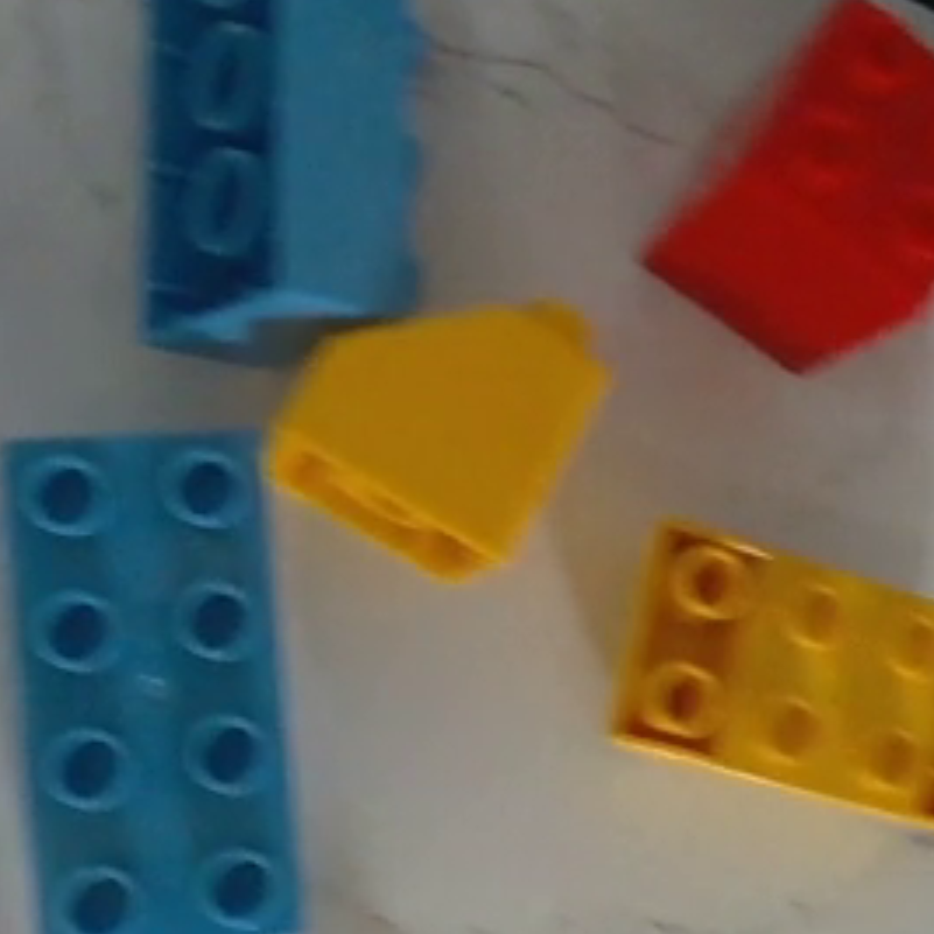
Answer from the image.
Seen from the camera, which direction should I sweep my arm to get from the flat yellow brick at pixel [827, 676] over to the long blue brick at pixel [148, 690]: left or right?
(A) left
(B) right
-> (A) left
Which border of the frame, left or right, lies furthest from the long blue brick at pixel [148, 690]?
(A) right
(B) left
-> (A) right
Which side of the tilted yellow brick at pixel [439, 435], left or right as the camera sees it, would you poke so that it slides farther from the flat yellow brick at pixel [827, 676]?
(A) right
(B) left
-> (A) right
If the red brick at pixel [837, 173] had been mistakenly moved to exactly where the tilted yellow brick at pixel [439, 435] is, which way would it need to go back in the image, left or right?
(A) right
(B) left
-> (A) right
